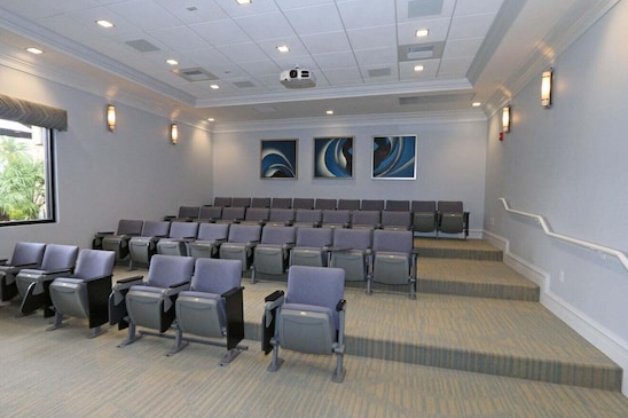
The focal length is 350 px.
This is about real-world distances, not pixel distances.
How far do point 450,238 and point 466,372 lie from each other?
5744 millimetres

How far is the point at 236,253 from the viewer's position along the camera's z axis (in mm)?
5619

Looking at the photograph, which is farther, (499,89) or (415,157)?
(415,157)

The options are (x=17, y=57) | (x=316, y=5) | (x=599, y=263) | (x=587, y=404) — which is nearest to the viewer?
(x=587, y=404)

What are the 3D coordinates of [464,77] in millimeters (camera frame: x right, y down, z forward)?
(2940, -2580, 7091)

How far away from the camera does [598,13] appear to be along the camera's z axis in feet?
12.4

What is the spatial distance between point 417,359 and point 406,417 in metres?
0.95

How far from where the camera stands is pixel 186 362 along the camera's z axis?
3.52 meters

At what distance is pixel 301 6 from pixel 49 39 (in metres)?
3.78

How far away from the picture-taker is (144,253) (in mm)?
6130

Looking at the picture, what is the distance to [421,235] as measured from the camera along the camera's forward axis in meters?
9.29

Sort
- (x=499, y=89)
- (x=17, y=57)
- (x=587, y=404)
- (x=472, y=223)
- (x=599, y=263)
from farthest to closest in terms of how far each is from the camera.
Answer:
(x=472, y=223), (x=499, y=89), (x=17, y=57), (x=599, y=263), (x=587, y=404)

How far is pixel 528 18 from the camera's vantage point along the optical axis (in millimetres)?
4300

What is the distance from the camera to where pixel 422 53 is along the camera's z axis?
5852mm

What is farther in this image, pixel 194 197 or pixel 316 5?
pixel 194 197

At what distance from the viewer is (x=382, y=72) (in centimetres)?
678

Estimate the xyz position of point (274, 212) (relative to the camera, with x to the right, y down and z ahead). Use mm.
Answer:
(-944, 85, 8259)

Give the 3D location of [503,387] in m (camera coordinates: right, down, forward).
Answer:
(1.68, 1.59, 3.17)

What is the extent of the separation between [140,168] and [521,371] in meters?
7.87

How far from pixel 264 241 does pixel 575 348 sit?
4328mm

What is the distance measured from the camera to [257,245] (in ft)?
18.3

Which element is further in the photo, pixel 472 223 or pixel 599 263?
pixel 472 223

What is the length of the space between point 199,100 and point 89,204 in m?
3.68
